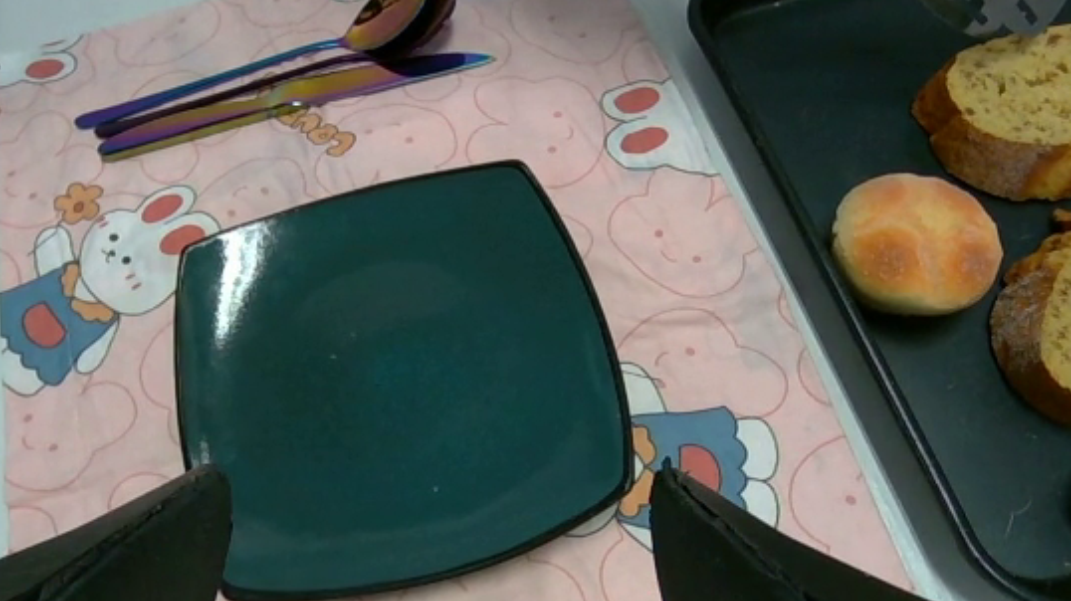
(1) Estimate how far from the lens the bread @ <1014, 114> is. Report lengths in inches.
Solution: About 13.7 inches.
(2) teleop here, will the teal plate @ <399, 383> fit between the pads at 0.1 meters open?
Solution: no
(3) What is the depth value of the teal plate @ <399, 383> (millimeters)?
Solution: 334 millimeters, roughly.
